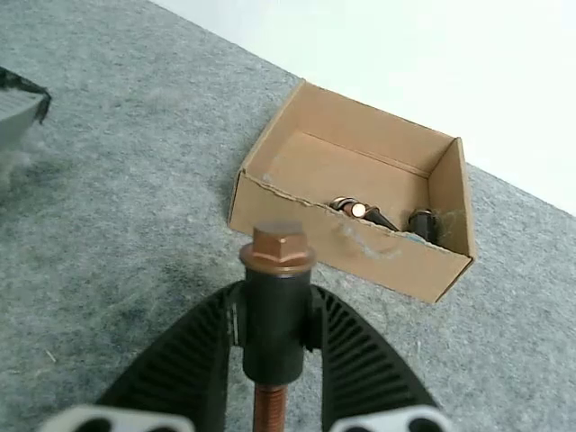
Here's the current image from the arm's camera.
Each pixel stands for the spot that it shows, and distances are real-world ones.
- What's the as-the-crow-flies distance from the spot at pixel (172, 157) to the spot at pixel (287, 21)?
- 24.1cm.
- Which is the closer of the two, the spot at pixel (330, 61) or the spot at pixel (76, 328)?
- The spot at pixel (76, 328).
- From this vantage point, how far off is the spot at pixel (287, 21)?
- 45.6cm.
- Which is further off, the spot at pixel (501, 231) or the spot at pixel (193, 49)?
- The spot at pixel (193, 49).
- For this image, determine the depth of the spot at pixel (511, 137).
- 40.9cm.
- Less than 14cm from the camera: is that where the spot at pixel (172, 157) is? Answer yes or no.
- No.
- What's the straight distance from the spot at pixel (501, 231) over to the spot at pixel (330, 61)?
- 25.5cm.
